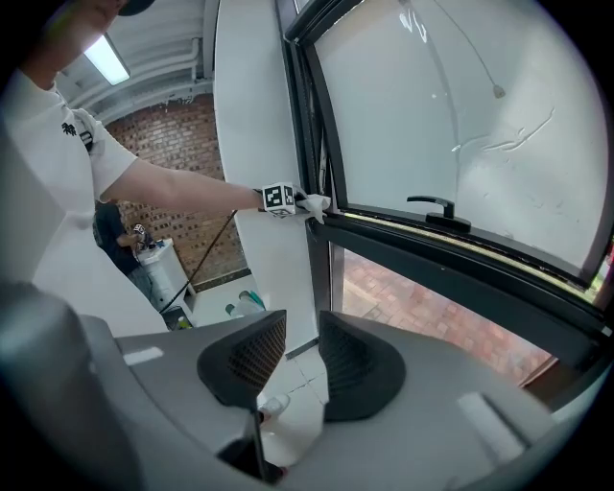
What's the depth to the point at x=347, y=176? (Unit: inches) Format: JSON
=> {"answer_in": 19.9}
Looking at this photo, is the point at x=368, y=270 or the point at x=252, y=112 farther from where the picture was taken? Format: JSON
=> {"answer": "point at x=368, y=270"}
How far off is the point at x=214, y=265 from whoever took this picture? (Unit: inches) Format: JSON
=> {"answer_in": 61.7}
